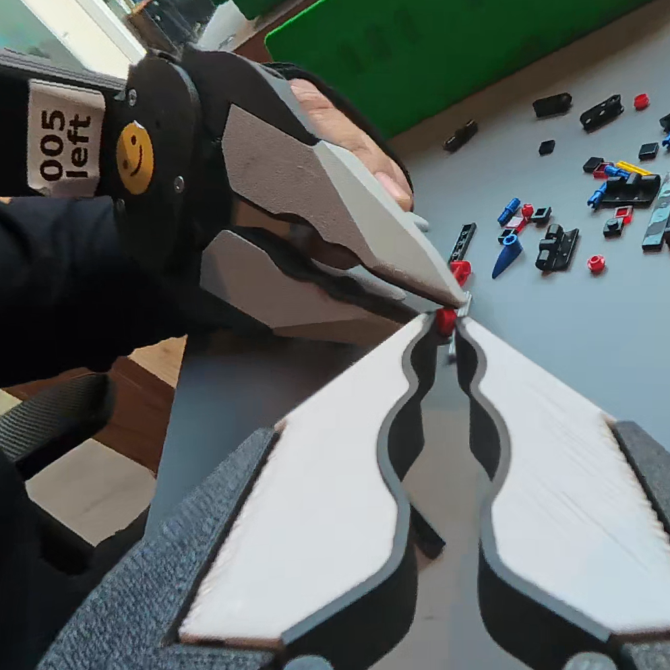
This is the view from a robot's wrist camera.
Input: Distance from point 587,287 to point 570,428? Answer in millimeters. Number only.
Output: 153
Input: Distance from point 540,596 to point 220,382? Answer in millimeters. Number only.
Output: 312
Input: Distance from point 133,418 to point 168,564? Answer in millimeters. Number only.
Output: 968
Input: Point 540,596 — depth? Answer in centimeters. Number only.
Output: 6.1
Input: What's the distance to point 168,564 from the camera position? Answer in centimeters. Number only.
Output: 7.5
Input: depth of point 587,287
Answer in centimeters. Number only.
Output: 22.0
